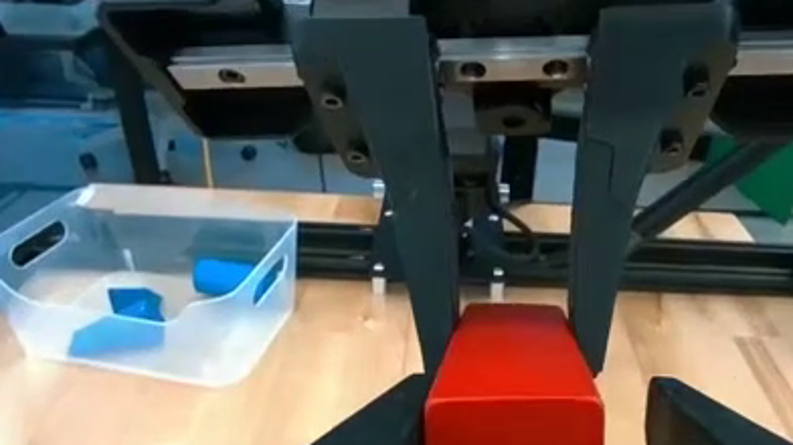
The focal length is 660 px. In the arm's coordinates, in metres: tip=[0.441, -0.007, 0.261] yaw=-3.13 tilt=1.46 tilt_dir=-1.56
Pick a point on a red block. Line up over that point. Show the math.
Red block: at (514, 405)
Going straight down, the gripper lands at: (544, 405)
Offset right in the picture ≈ -0.006 m
Offset up in the picture ≈ -0.013 m
Picture right, in the arm's axes = (cos(yaw), sin(yaw)) = (cos(-3.13), sin(-3.13)) = (-1.000, -0.012)
Picture up, in the arm's axes = (-sin(yaw), cos(yaw)) = (0.012, -1.000)
Move = offset right × picture right + offset up × picture up = -0.006 × (-1.000, -0.012) + (-0.013) × (0.012, -1.000) = (0.006, 0.013) m
New position = tip + move = (0.441, -0.007) + (0.006, 0.013) = (0.447, 0.006) m
Distance to move = √(0.006² + 0.013²) = 0.014 m
Lined up before moving (within 0.02 m)? 0.014 < 0.02, so yes
